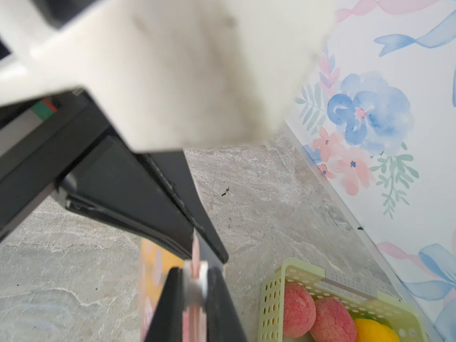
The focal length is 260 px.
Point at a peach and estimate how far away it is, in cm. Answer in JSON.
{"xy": [299, 314], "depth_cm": 35.2}
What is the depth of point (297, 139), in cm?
63.5
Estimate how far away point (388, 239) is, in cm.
51.5
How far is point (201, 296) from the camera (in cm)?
9.4
